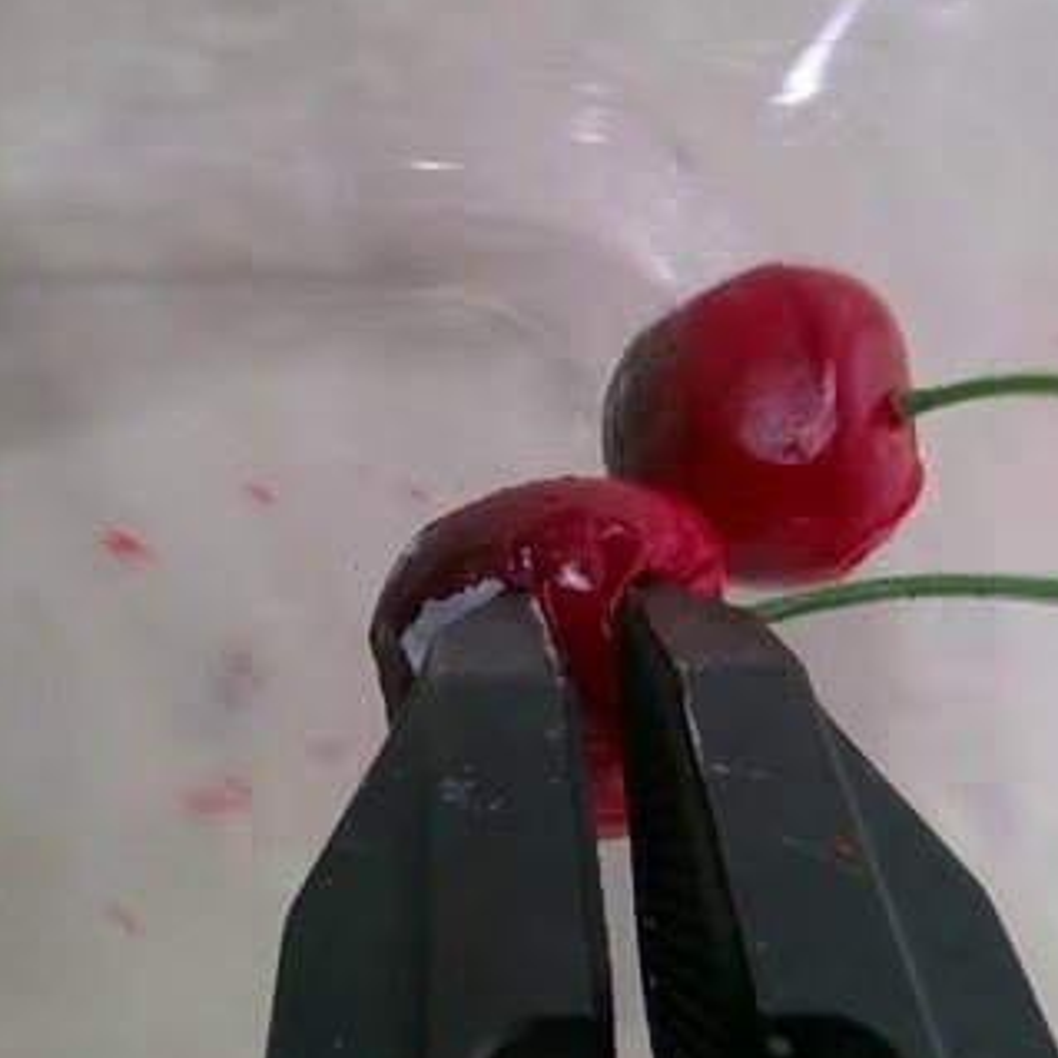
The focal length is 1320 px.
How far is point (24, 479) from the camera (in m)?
0.15
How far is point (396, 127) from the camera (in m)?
0.17
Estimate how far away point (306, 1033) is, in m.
0.06
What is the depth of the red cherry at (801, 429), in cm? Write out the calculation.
Real span ≈ 2.6 cm
Edges: (668, 319), (903, 514)
Span in the image = sqrt((903 - 668)^2 + (514 - 319)^2) = 305 px
Depth = focal length * real span / span in the image = 1320 * 2.6 / 305 = 11.3 cm
